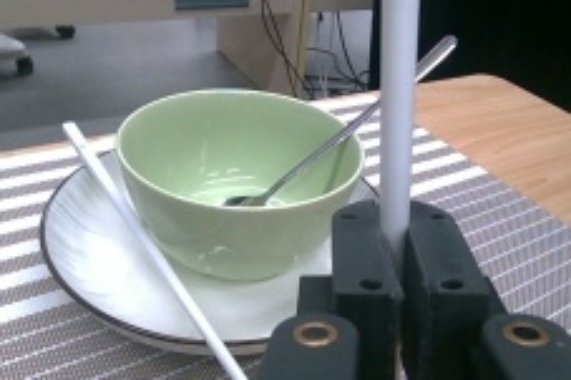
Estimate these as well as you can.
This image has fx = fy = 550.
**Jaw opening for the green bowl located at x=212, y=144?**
About 0.101m across.

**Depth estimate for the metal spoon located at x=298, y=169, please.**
Depth: 0.295m.

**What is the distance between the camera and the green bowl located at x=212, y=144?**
0.316m or so.

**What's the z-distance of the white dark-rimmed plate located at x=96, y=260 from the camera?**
About 0.278m from the camera.

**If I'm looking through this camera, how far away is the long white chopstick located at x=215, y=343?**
Depth: 0.212m.

